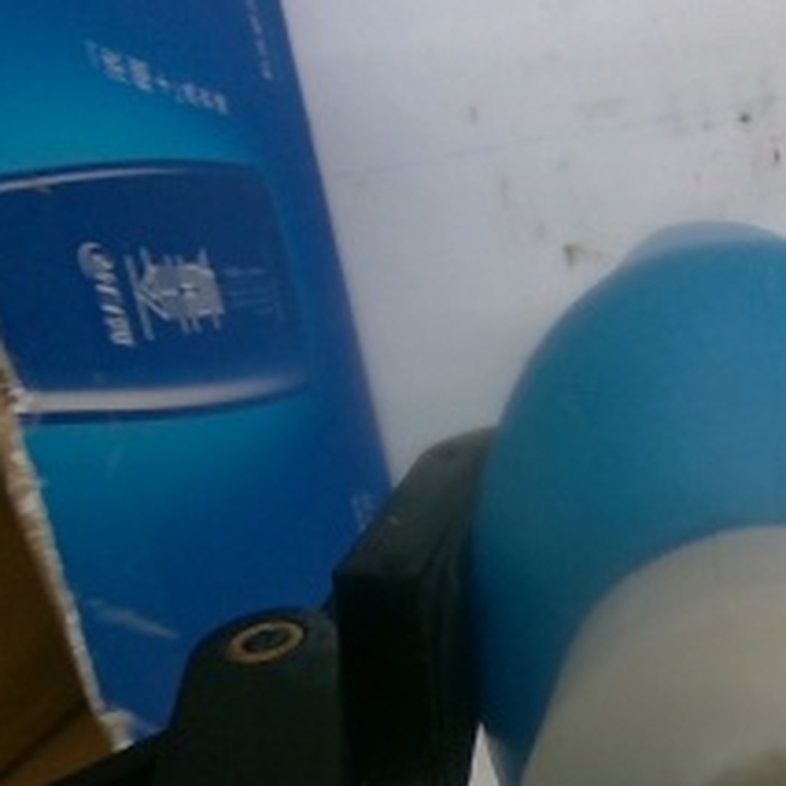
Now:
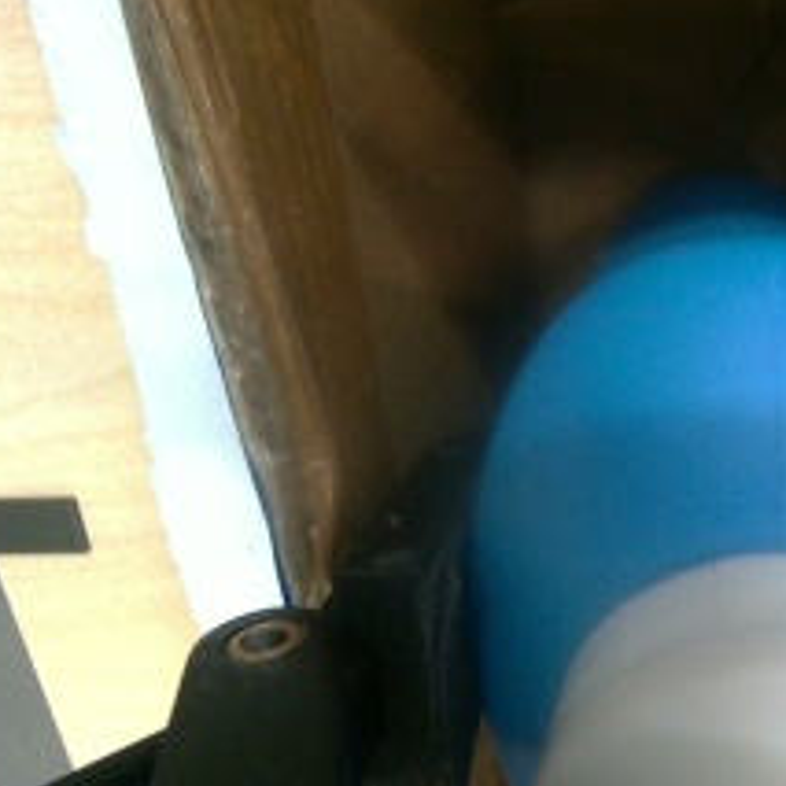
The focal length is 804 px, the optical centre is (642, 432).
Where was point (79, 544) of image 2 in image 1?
out of view
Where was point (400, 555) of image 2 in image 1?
on the gripper
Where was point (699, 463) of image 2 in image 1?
moved
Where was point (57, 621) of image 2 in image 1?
out of view
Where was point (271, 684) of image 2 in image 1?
on the gripper
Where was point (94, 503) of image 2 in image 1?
out of view
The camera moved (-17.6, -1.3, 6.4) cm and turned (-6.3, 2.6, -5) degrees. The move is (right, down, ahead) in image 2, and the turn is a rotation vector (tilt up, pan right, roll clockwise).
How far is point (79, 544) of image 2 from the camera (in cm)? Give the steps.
In image 1: out of view, so can't triangulate
Estimated depth ≈ 27.8 cm
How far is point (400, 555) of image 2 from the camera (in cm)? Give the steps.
In image 1: it moves with the camera, so can't triangulate
Estimated depth ≈ 7.1 cm
